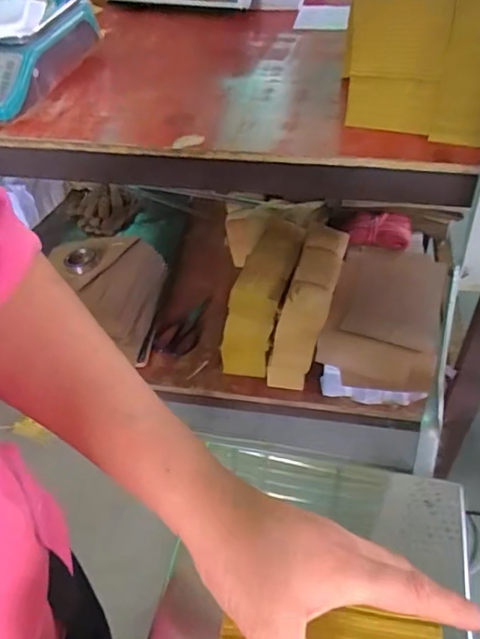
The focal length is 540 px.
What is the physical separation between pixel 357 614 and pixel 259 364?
0.786 meters

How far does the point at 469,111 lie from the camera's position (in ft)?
2.262

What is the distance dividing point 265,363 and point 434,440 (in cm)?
52.9

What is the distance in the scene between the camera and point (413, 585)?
0.271 metres

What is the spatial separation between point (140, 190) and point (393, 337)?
87.3 centimetres

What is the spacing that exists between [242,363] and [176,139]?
1.625 feet

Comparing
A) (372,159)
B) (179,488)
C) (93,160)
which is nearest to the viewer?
(179,488)

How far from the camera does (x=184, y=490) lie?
268mm

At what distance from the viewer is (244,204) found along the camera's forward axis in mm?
1312

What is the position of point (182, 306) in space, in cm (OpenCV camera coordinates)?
(-13.1, -2.9, 123.7)

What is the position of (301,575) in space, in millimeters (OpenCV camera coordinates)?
(30, 126, 258)

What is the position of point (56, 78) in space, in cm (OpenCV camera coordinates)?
(-27.4, -36.0, 82.4)

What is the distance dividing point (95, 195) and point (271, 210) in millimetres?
574

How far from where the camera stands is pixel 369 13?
0.763 m

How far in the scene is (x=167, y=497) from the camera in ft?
0.899

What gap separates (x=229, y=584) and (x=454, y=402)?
83.4 cm

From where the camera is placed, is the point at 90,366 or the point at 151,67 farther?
the point at 151,67

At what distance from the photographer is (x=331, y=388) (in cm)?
104.2

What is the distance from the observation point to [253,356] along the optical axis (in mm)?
1062

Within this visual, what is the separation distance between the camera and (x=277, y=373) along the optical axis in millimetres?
1059

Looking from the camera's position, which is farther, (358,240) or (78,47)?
(358,240)

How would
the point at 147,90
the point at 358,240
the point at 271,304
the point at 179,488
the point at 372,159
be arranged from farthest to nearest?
the point at 358,240
the point at 271,304
the point at 147,90
the point at 372,159
the point at 179,488

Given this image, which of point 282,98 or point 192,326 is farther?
point 192,326
